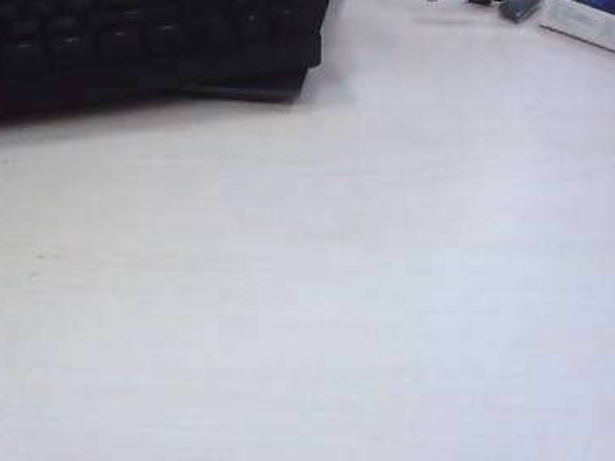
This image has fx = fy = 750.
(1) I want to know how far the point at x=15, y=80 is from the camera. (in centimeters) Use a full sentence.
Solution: The estimated depth of the point at x=15, y=80 from the camera is 36.2 cm.
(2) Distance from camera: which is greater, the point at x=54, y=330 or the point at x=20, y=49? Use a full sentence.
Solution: Of the point at x=54, y=330 and the point at x=20, y=49, the camera is farther from the point at x=20, y=49.
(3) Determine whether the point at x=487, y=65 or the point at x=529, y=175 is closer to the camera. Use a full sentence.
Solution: In the comparison between the point at x=487, y=65 and the point at x=529, y=175, the closer to the camera is the point at x=529, y=175.
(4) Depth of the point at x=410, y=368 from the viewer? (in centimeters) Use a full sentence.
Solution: The distance from the camera to the point at x=410, y=368 is 27.6 cm.
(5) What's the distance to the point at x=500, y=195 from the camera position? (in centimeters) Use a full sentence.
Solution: Seen from the camera, the point at x=500, y=195 lies at a depth of 36.1 cm.
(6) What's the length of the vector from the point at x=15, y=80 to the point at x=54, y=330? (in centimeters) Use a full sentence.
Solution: The direct distance between the point at x=15, y=80 and the point at x=54, y=330 works out to 14.6 cm.
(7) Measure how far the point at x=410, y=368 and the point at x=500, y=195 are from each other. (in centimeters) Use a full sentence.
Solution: In the real scene, the point at x=410, y=368 and the point at x=500, y=195 are separated by 12.0 cm, point to point.
